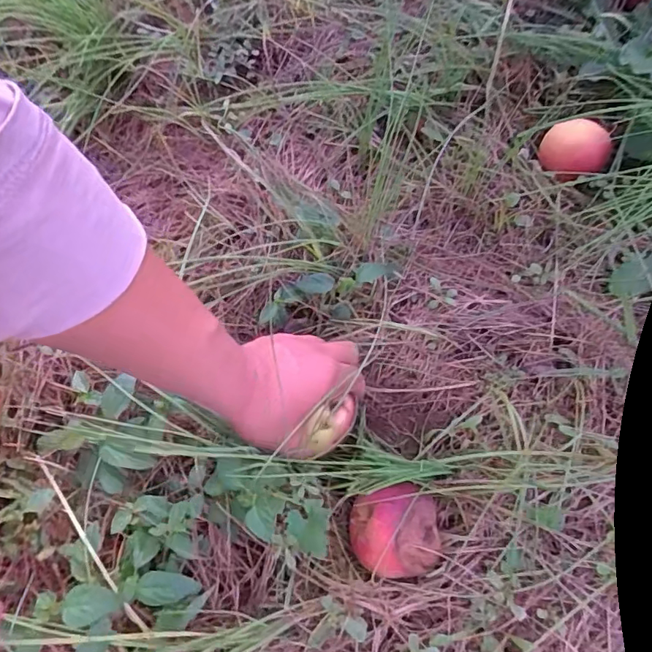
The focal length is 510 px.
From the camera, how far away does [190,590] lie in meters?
0.377

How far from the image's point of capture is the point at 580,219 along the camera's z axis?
1.771 ft

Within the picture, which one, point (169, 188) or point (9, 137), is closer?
point (9, 137)

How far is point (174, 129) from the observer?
66.2 centimetres

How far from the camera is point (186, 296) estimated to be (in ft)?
1.066

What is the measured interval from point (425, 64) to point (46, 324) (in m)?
0.500

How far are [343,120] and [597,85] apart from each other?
11.30 inches

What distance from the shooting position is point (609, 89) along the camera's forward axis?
0.561 m

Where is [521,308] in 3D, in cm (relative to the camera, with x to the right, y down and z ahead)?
(20.0, -1.8, 52.6)

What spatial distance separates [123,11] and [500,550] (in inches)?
28.82

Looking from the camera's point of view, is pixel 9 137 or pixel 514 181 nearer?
pixel 9 137

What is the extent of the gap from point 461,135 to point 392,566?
1.425ft

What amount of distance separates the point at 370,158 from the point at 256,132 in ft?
0.478

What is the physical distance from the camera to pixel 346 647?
37.5 centimetres

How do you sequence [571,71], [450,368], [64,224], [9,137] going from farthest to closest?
[571,71] → [450,368] → [64,224] → [9,137]

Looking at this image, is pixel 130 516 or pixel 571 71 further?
pixel 571 71

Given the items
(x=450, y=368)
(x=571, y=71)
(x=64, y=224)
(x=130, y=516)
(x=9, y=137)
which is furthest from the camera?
(x=571, y=71)

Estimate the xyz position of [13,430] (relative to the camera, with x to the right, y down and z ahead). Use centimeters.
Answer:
(-30.3, 10.1, 49.8)

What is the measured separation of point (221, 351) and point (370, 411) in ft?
0.763

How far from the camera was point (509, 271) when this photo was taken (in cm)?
55.6

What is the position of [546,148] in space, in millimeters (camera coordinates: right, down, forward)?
(257, -207, 600)

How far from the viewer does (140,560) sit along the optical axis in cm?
39.8

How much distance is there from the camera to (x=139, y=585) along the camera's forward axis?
14.79 inches
